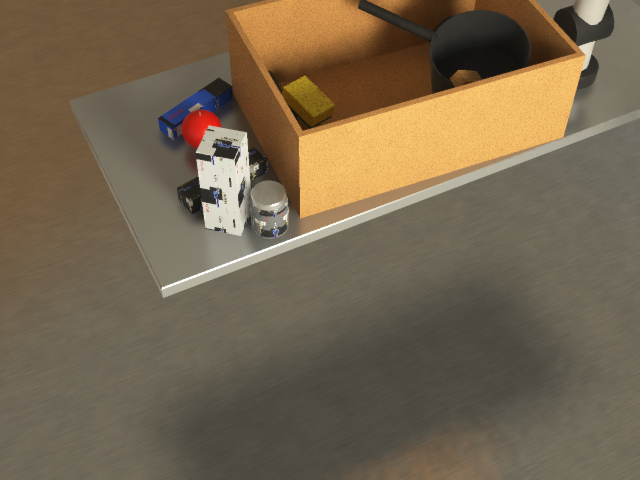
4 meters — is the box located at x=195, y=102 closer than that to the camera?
yes
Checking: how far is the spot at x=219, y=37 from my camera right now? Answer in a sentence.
I'd say 3.31 meters.
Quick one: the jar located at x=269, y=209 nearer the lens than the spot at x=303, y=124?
yes
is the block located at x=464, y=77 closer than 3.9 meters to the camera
yes
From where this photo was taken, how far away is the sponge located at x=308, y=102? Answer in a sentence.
It's 1.98 meters away.
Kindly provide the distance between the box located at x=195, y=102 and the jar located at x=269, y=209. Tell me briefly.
Approximately 0.39 meters.
